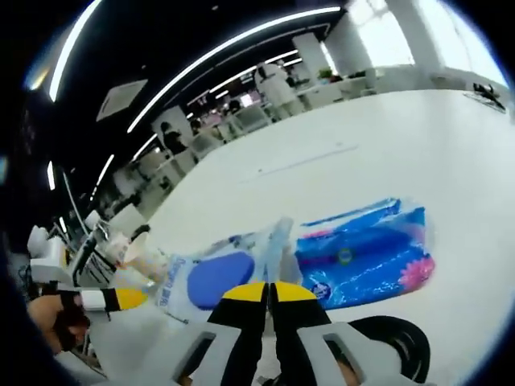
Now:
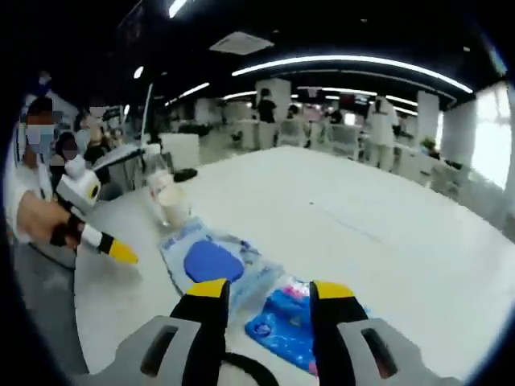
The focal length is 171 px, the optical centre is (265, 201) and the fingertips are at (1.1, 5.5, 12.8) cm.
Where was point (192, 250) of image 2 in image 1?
[190, 283]
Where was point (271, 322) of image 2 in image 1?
[321, 276]
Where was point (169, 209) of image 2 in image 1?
[139, 261]
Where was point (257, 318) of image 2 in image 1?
[305, 284]
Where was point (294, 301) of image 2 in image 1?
[324, 237]
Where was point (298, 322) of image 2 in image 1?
[348, 254]
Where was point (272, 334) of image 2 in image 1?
[332, 288]
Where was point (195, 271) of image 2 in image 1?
[205, 298]
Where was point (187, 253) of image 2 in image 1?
[187, 290]
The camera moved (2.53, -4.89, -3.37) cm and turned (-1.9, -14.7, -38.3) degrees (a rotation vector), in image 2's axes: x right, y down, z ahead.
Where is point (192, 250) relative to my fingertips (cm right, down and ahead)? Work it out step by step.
Match in image 1: (190, 283)
Lens distortion: too large to triangulate
Estimated depth ≈ 26.4 cm
Right of the camera ≈ -12.5 cm
Down from the camera ≈ 8.5 cm
Offset = (right, down, depth) - fingertips = (-12.5, 8.5, 26.4) - (1.1, 5.5, 12.8) = (-13.6, 3.0, 13.6) cm
Between the fingers? no
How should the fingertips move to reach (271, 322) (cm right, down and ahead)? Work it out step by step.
Match in image 1: (321, 276)
Lens distortion: large, but it has little effect on this depth
Corrected for the turn = (321, 276) rotated by (1.9, 14.7, 38.3) degrees = (306, 309)
Shift in x = 306 - 271 = 35 px
Pixels from centre = 306 - 265 = 41 px
Depth = (focal length * move right - pixels from centre * move ahead) / shift = (171 * 2.53 - 41 * (-3.37)) / 35 = (432.63 - (-138.17)) / 35 = 570.8 / 35 = 16.3 cm
Right of the camera ≈ 0.7 cm
Down from the camera ≈ 14.2 cm
Offset = (right, down, depth) - fingertips = (0.7, 14.2, 16.3) - (1.1, 5.5, 12.8) = (-0.4, 8.7, 3.5) cm
Between the fingers? no
